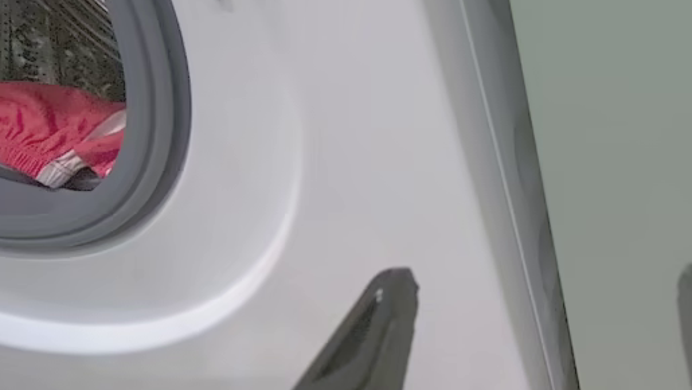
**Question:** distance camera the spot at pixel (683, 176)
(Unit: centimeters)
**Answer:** Approximately 31.9cm

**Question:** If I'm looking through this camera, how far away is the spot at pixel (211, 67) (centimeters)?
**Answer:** Approximately 38.6cm

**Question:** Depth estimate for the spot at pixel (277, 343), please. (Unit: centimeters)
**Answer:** Approximately 48.0cm

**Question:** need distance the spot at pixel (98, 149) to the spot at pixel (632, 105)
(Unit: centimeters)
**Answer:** Approximately 40.0cm

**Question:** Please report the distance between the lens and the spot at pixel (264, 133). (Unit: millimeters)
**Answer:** Approximately 397mm

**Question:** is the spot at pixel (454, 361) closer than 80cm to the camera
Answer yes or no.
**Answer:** Yes

